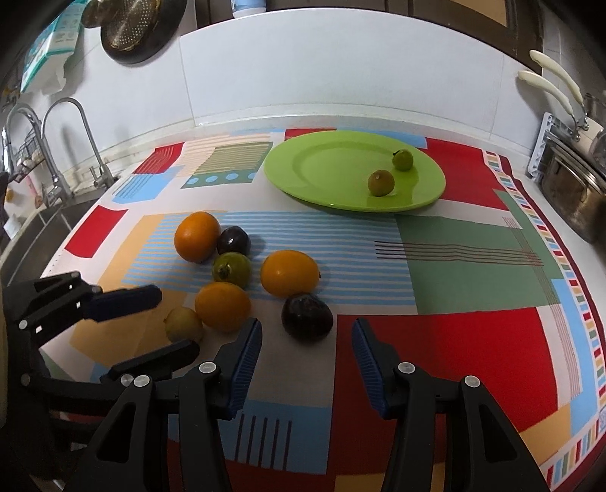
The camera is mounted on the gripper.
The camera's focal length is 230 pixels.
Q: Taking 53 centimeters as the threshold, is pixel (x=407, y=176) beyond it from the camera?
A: No
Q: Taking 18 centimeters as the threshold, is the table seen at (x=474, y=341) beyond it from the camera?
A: No
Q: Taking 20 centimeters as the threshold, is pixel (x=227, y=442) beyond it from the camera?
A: No
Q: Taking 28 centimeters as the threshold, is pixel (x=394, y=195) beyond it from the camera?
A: No
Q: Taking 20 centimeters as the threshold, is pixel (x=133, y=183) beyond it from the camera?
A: Yes
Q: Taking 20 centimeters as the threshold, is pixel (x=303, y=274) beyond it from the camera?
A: No
